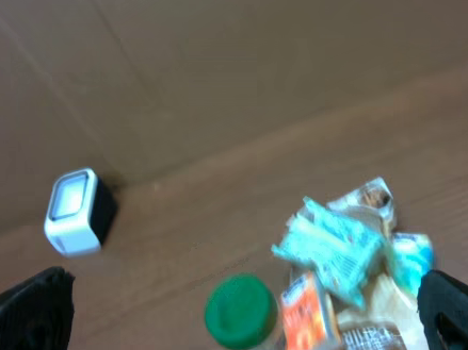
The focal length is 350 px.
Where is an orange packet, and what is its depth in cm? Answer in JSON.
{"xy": [307, 312], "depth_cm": 31.1}
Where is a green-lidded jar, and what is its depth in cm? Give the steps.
Pixel: (243, 326)
Edges: (205, 313), (278, 313)
Span in the image = 278 − 205 = 73 px
True span ≈ 6.8 cm
Distance from the camera = focal length × true span ÷ span in the image = 350 × 6.8 ÷ 73 = 32.6 cm
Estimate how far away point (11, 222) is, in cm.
73.2
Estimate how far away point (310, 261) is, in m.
0.350
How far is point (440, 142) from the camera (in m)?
0.480
